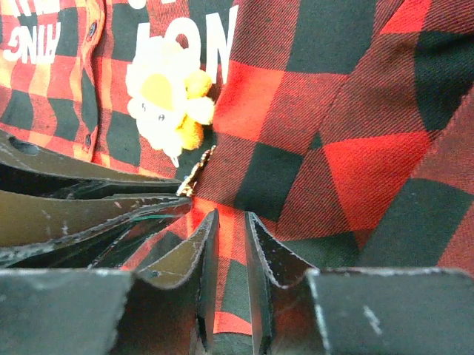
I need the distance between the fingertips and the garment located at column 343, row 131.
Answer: 6.8 centimetres
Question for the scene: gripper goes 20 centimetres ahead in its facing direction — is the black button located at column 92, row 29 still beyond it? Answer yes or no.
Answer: no
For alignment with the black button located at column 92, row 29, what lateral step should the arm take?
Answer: left 10.4 centimetres
